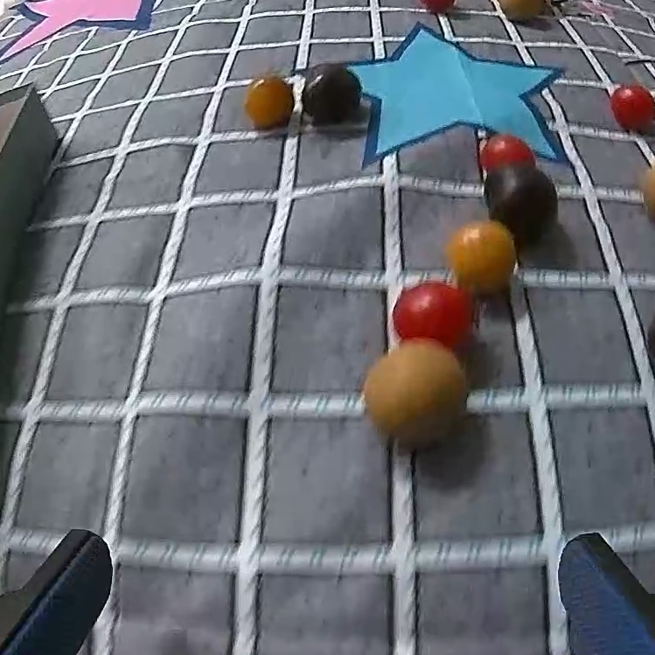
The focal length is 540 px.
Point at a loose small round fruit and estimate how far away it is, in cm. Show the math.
Position in the image: (491, 254)
Edge pixels: (473, 222), (490, 297)
Apparent size = √((490 - 473)² + (297 - 222)²) = 77 px
Physical size ≈ 2.3 cm
Distance from the camera = focal length × physical size / apparent size = 540 × 2.3 / 77 = 16.1 cm
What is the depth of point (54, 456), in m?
0.15
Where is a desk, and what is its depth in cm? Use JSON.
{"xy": [170, 343], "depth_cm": 16.3}
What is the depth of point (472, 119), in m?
0.21
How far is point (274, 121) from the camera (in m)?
0.21
